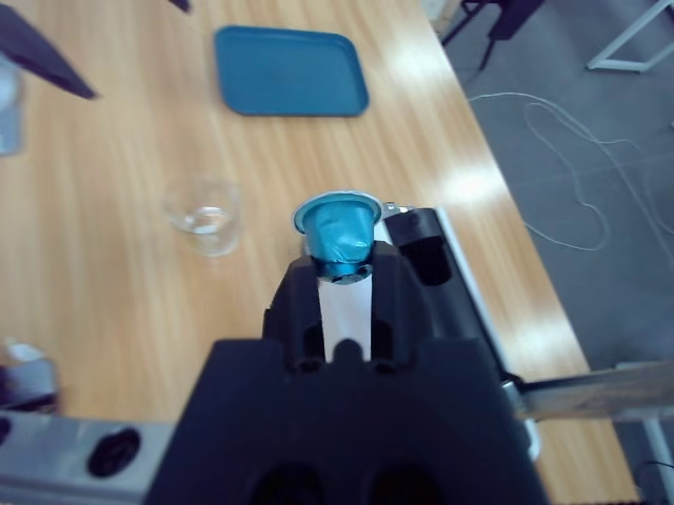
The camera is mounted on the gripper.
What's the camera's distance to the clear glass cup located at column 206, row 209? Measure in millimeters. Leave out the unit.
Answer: 411
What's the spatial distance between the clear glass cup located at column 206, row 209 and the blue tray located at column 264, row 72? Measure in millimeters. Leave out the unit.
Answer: 259
